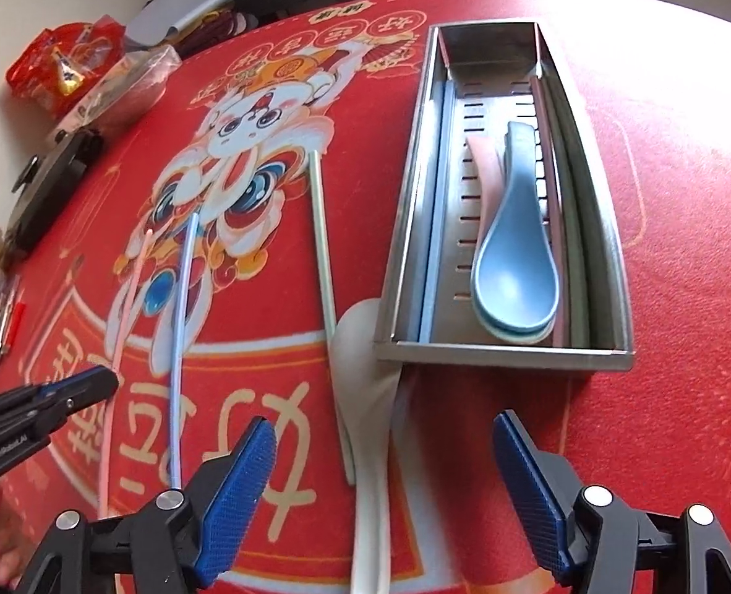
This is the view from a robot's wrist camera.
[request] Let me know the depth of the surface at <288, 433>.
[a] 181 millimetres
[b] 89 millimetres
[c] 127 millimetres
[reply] [a] 181 millimetres
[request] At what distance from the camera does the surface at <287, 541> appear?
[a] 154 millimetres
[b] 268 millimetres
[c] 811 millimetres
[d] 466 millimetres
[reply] [a] 154 millimetres
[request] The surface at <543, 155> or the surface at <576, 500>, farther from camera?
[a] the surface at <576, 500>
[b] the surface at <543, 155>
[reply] [b] the surface at <543, 155>
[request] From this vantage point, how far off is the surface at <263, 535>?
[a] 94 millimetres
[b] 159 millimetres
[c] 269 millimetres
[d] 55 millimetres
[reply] [b] 159 millimetres
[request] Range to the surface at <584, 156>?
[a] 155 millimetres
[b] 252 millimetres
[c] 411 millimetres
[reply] [a] 155 millimetres
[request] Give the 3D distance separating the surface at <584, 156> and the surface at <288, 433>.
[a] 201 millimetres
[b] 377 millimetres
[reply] [a] 201 millimetres
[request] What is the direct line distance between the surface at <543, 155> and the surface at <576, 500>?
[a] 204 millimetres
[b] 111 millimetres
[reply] [a] 204 millimetres
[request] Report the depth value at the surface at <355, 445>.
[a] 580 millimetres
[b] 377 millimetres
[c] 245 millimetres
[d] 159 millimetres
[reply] [d] 159 millimetres
